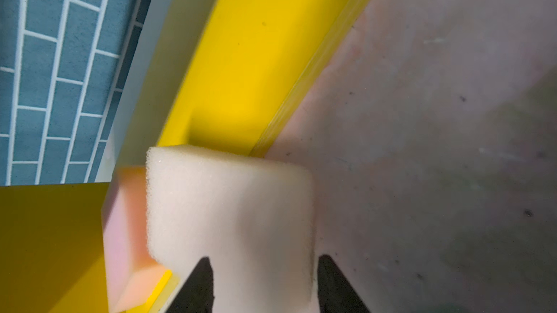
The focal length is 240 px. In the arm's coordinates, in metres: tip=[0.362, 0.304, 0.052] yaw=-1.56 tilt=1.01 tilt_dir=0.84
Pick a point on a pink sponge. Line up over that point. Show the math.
Pink sponge: pixel (134, 271)
Going straight down, the gripper lands at: (309, 250)
Gap right in the image ≈ -0.135 m
Gap up in the image ≈ -0.037 m
Image right, in the arm's axes = (cos(yaw), sin(yaw)) = (cos(-1.56), sin(-1.56)) = (0.011, -1.000)
Image up, in the arm's axes = (-sin(yaw), cos(yaw)) = (1.000, 0.011)
Move = gap right × image right + gap up × image up = -0.135 × (0.011, -1.000) + (-0.037) × (1.000, 0.011) = (-0.038, 0.135) m
New position = tip + move = (0.362, 0.304) + (-0.038, 0.135) = (0.324, 0.439) m
Distance to move = √((-0.038)² + 0.135²) = 0.140 m
Already lined up (within 0.02 m)? 0.140 ≥ 0.02, so no
